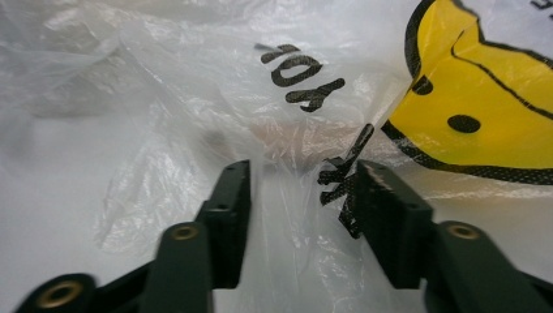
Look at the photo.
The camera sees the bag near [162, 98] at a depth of 6.5 in.
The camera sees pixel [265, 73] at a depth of 6.4 in.
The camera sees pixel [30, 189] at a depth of 5.7 in.
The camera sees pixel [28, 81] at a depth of 7.0 in.
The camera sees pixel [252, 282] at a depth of 3.7 in.
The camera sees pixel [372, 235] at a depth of 3.2 in.
